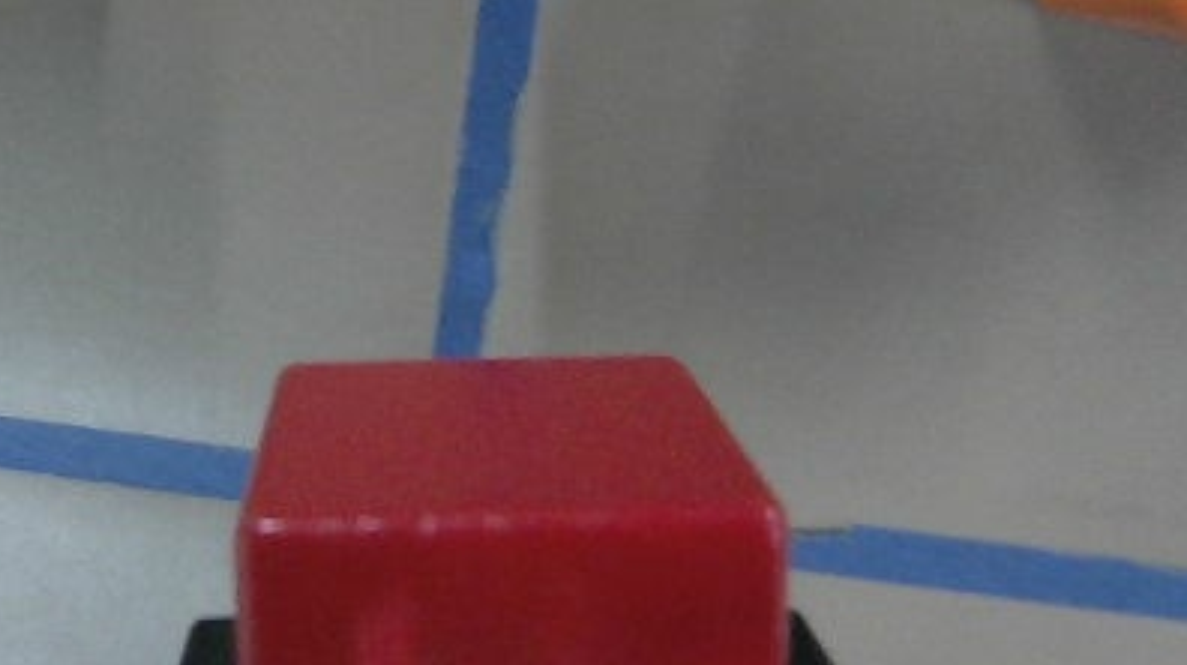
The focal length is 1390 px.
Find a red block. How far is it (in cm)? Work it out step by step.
Position in the image: (514, 630)
Edge pixels: (241, 633), (783, 633)
Apparent size = 783 − 241 = 542 px
True size ≈ 5.0 cm
Distance = focal length × true size ÷ apparent size = 1390 × 5.0 ÷ 542 = 12.8 cm
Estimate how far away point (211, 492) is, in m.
0.25
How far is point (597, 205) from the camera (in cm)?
23.6
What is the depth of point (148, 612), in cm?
25.5
